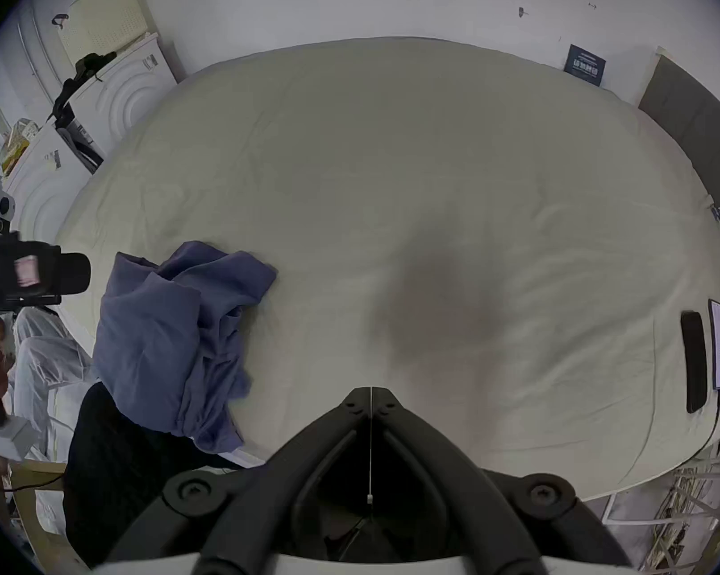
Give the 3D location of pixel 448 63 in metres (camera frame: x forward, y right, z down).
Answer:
(0.442, 0.215, -0.563)

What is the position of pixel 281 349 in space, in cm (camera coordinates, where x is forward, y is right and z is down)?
(22.3, -7.2, 5.7)

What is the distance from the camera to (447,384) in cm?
19.4

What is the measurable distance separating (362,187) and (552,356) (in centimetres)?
26.9

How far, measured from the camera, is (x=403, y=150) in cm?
29.8

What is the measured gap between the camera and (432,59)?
46.0cm

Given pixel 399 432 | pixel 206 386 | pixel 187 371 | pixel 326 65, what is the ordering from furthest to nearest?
pixel 326 65 > pixel 206 386 > pixel 187 371 > pixel 399 432

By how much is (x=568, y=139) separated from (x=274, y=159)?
1.614 ft

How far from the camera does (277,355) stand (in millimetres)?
221

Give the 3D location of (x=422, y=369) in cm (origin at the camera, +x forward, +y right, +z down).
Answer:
(20.1, 5.2, 6.9)

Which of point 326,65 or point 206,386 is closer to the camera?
point 206,386

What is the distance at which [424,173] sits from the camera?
0.278m

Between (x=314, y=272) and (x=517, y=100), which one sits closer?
(x=314, y=272)

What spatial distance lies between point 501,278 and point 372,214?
5.82 inches

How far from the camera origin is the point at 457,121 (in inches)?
12.55

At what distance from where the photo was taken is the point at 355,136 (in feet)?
1.049

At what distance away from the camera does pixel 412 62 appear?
1.478 ft

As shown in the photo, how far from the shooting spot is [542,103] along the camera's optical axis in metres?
0.344

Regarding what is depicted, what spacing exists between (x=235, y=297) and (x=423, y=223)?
0.200 meters

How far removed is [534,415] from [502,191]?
9.63 inches

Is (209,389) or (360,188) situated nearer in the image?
(209,389)

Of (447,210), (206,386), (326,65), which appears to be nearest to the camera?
(206,386)

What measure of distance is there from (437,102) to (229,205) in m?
0.373
